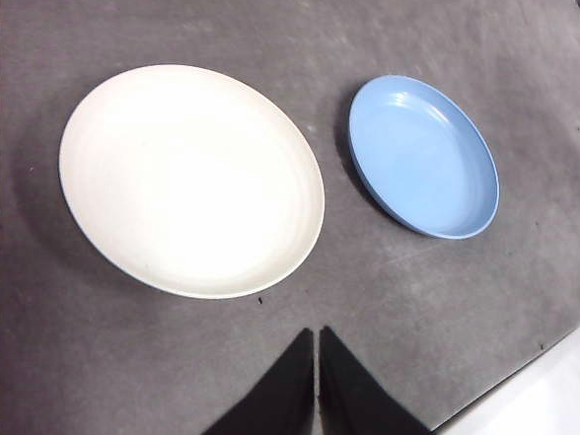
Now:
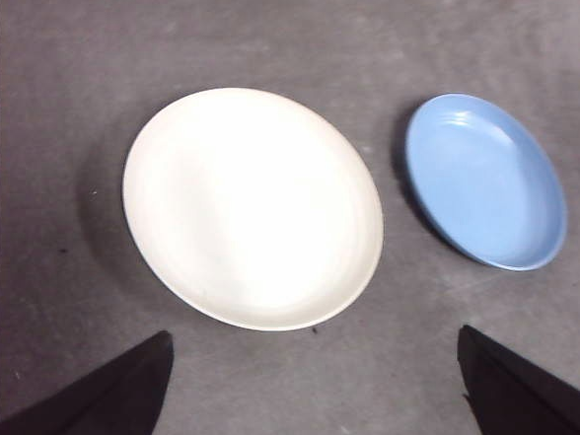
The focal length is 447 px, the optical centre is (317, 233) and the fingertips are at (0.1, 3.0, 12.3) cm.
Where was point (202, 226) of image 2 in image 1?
[144, 202]
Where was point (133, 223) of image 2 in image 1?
[71, 199]
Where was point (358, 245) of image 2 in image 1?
[302, 219]
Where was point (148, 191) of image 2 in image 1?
[86, 167]
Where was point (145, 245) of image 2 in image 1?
[84, 220]
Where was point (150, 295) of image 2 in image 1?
[91, 269]
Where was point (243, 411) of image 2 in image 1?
[188, 379]
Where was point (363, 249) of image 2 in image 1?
[306, 223]
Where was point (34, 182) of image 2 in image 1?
out of view
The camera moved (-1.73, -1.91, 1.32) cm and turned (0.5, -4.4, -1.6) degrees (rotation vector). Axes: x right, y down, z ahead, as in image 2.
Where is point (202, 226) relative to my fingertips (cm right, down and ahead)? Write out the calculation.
In image 1: (144, 202)
Lens distortion: small
Without the rotation = (144, 202) rotated by (-0.5, 4.4, 1.6) degrees = (183, 202)
Shift in y = 202 - 226 = -24 px
Pixels from centre = 202 - 233 = -31 px
Depth = (focal length × move down - pixels from centre × move ahead) / shift = (447 × (-1.91) - (-31) × 1.32) / (-24) = (-853.77 - (-40.92)) / (-24) = -812.85 / (-24) = 33.9 cm
Right of the camera = (x - centre x) × depth / focal length = (202 - 317) × 33.9 / 447 = -8.7 cm
Down from the camera = (y - centre y) × depth / focal length = (226 - 233) × 33.9 / 447 = -0.5 cm
From the fingertips = (right, down, depth) - fingertips = (-8.7, -0.5, 33.9) - (0.1, 3.0, 12.3) = (-8.8, -3.5, 21.6) cm
Between the fingers? no
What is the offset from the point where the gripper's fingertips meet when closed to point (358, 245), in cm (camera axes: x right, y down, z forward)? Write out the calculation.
In image 1: (302, 219)
Lens distortion: small
Without the rotation = (302, 219) rotated by (-0.5, 4.4, 1.6) degrees = (337, 223)
Shift in y = 223 - 245 = -22 px
Pixels from centre = 223 - 233 = -10 px
Depth = (focal length × move down - pixels from centre × move ahead) / shift = (447 × (-1.91) - (-10) × 1.32) / (-22) = (-853.77 - (-13.2)) / (-22) = -840.57 / (-22) = 38.2 cm
Right of the camera = (x - centre x) × depth / focal length = (358 - 317) × 38.2 / 447 = 3.5 cm
Down from the camera = (y - centre y) × depth / focal length = (245 - 233) × 38.2 / 447 = 1.0 cm
From the fingertips = (right, down, depth) - fingertips = (3.5, 1.0, 38.2) - (0.1, 3.0, 12.3) = (3.4, -2.0, 25.9) cm
Between the fingers? no
